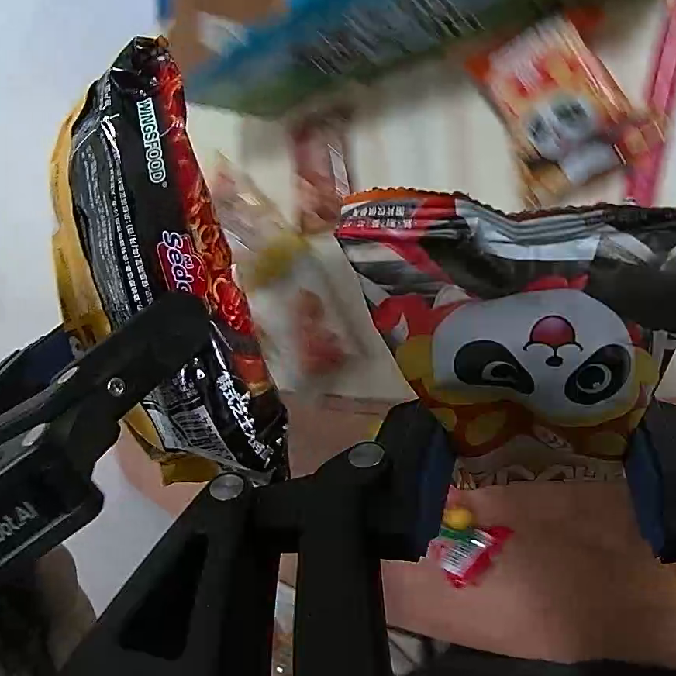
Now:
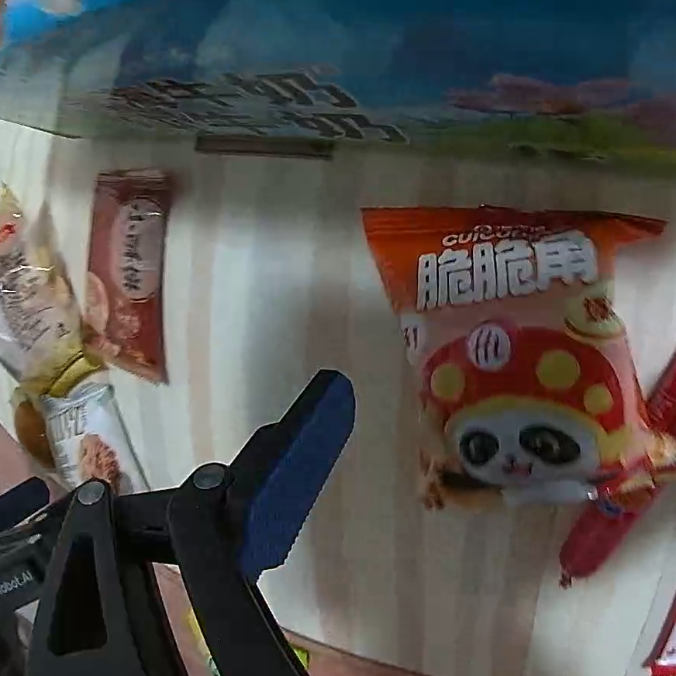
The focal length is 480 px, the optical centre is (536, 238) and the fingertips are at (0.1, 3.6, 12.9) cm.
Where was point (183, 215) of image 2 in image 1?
[359, 121]
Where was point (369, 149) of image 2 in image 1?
[463, 39]
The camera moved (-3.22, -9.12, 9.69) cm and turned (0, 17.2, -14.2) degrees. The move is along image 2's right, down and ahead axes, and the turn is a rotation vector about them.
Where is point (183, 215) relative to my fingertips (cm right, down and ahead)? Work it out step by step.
In image 1: (359, 121)
Lens distortion: too large to triangulate
Depth by eye ≈ 14.8 cm
Right of the camera ≈ -13.6 cm
Down from the camera ≈ -0.9 cm
Offset = (right, down, depth) - fingertips = (-13.6, -0.9, 14.8) - (0.1, 3.6, 12.9) = (-13.7, -4.5, 1.9) cm
Between the fingers? no
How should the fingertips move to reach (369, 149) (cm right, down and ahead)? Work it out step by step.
In image 1: (463, 39)
Lens distortion: too large to triangulate
Depth by eye ≈ 14.6 cm
Right of the camera ≈ -5.4 cm
Down from the camera ≈ -2.9 cm
Offset = (right, down, depth) - fingertips = (-5.4, -2.9, 14.6) - (0.1, 3.6, 12.9) = (-5.5, -6.5, 1.7) cm
Between the fingers? no
